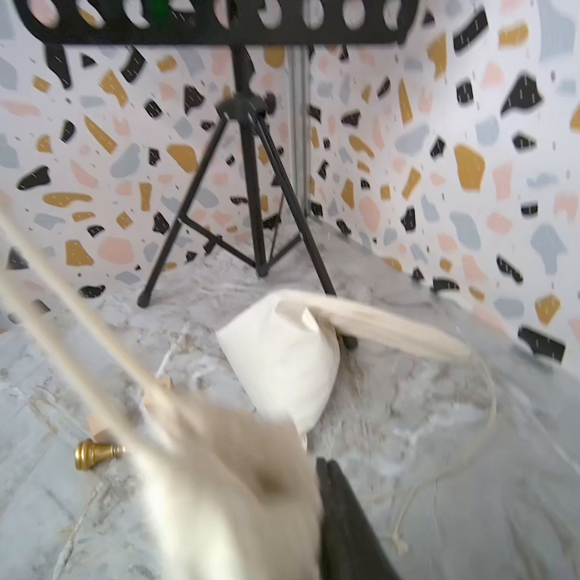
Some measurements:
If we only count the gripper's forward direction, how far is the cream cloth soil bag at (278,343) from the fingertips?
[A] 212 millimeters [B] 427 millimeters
A
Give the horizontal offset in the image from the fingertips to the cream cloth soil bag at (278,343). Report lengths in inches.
Left 0.5 inches
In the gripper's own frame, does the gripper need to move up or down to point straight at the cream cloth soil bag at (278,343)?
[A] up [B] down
B
